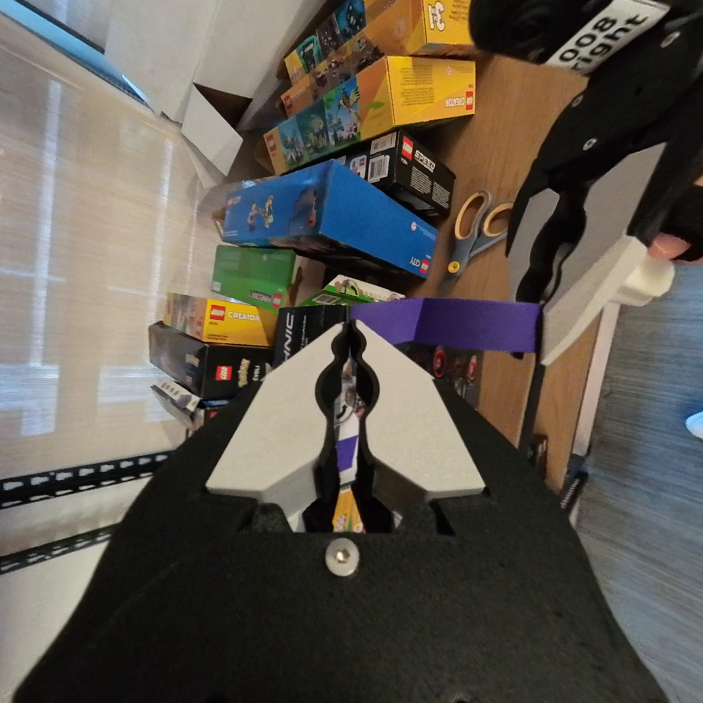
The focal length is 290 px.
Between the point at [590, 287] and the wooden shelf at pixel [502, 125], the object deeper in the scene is the wooden shelf at pixel [502, 125].
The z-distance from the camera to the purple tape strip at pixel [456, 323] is 152 millimeters.
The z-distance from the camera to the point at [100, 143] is 511 millimeters.
